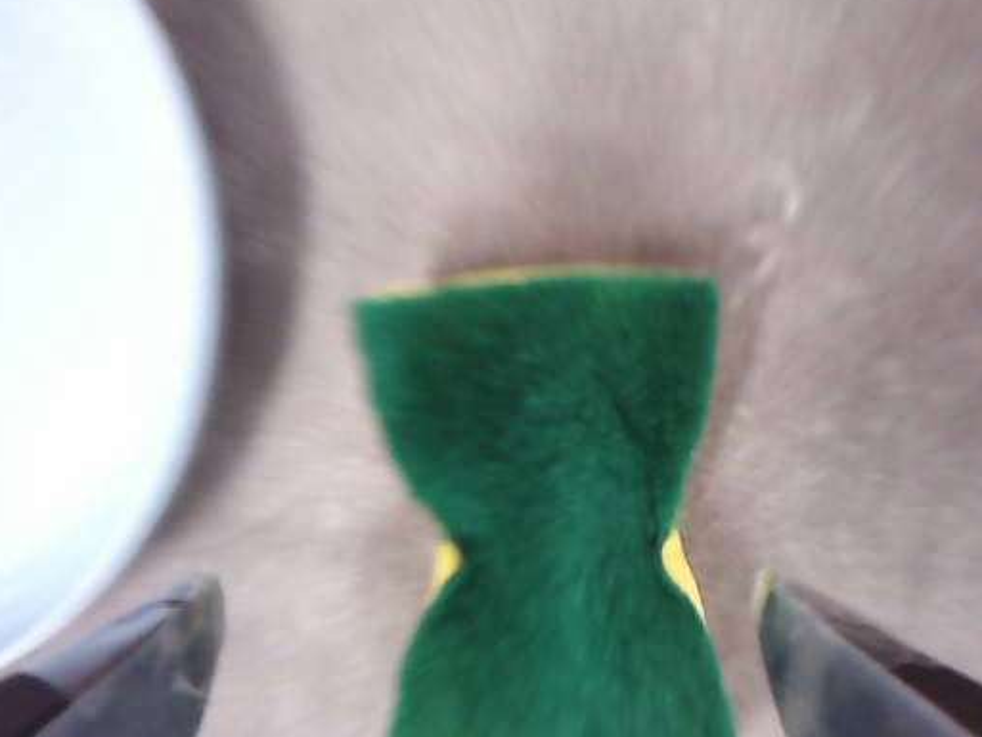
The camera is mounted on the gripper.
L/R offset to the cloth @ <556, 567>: Right: 12 mm
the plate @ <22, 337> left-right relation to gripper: Left
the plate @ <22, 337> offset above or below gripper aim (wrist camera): Up: 18 mm
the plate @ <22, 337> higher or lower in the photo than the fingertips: Higher
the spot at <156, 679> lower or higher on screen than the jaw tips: Lower
